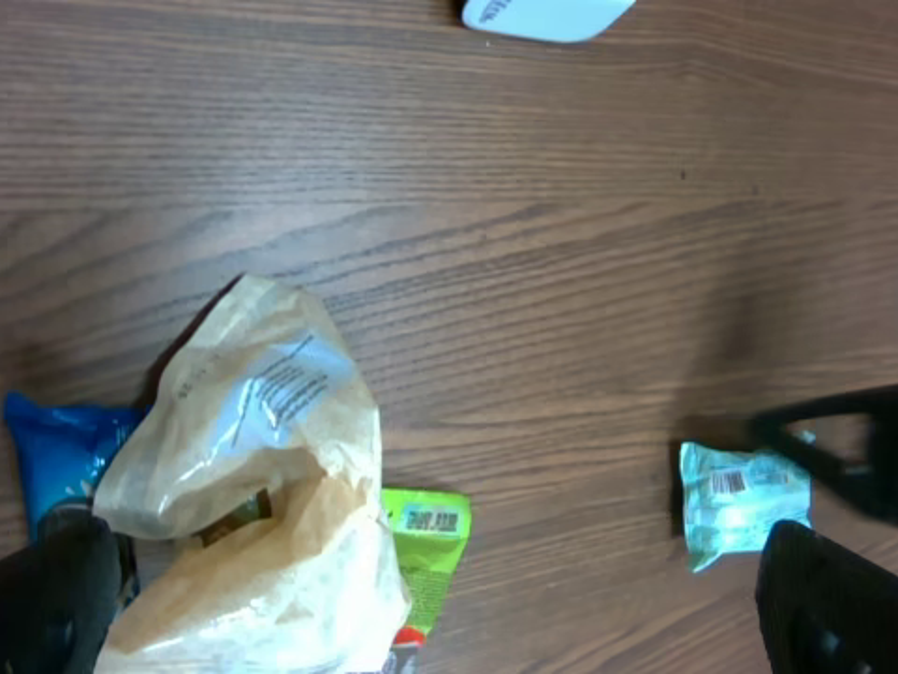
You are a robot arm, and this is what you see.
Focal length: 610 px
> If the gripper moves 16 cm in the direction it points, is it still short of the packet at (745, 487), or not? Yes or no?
Yes
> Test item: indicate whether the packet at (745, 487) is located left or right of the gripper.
Confirmed: right.
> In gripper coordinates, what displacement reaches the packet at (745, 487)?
Go 21.3 cm to the right, 19.6 cm down and 25.0 cm forward.
